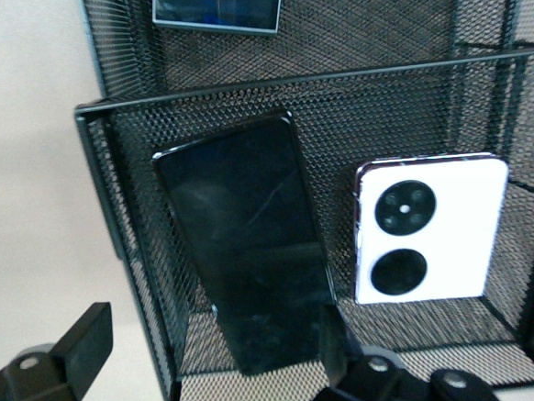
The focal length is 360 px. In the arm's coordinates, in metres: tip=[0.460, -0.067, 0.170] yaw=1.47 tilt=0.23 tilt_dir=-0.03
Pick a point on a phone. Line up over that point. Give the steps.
Phone: at (427, 210)
Going straight down, the gripper lands at: (221, 272)
Offset right in the image ≈ 0.108 m
Offset up in the image ≈ 0.035 m
Image right, in the arm's axes = (cos(yaw), sin(yaw)) = (cos(1.47), sin(1.47)) = (0.101, 0.995)
Image up, in the arm's axes = (-sin(yaw), cos(yaw)) = (-0.995, 0.101)
Move = offset right · image right + offset up · image up = 0.108 · (0.101, 0.995) + 0.035 · (-0.995, 0.101) = (-0.024, 0.111) m
Goal = tip + move = (0.460, -0.067) + (-0.024, 0.111) = (0.436, 0.044) m
Length of the move = √((-0.024)² + 0.111²) = 0.114 m
Lined up to begin with (within 0.02 m)? 0.114 ≥ 0.02, so no
